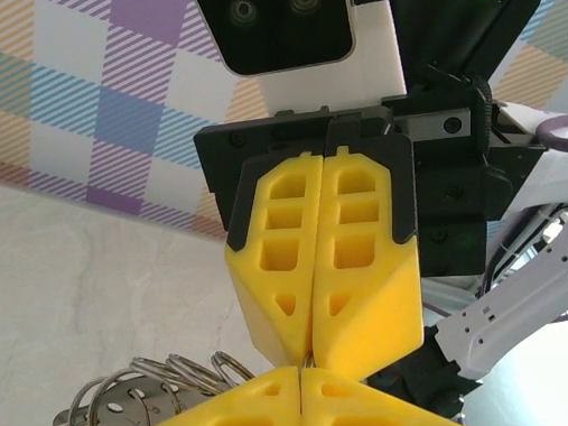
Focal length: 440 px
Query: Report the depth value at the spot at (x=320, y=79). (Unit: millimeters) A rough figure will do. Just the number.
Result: 152
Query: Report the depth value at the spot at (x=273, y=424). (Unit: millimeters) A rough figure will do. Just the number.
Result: 68
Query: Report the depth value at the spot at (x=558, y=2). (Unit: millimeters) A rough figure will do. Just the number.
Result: 563
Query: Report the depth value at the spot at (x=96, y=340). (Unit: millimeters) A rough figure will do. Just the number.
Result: 504
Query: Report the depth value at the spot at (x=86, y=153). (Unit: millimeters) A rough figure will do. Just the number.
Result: 684
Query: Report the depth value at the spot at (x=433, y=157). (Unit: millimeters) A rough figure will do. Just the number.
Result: 159
